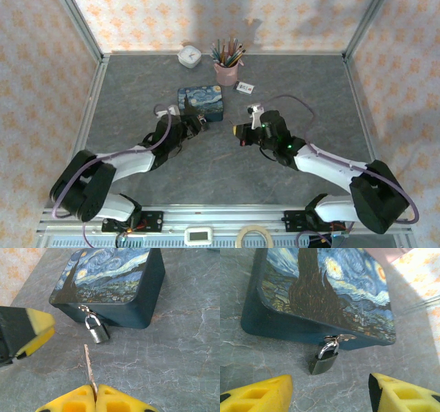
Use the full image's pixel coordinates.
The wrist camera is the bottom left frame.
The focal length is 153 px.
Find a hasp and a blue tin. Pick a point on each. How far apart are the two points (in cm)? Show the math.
Hasp: pixel (83, 308), depth ~ 23.8 cm
Blue tin: pixel (107, 275), depth ~ 22.2 cm
Offset across the image ~ 5.8 cm
Depth offset = 23.8 - 22.2 = 1.6 cm
Distance = sqrt(offset across the image**2 + depth offset**2) = sqrt(5.8**2 + 1.6**2) = 6.0 cm
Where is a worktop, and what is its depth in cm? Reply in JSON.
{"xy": [172, 360], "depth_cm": 19.8}
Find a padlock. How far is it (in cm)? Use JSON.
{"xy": [97, 331], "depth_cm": 25.4}
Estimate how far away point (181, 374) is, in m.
0.186
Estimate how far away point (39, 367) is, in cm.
33.0
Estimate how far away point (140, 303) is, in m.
0.192
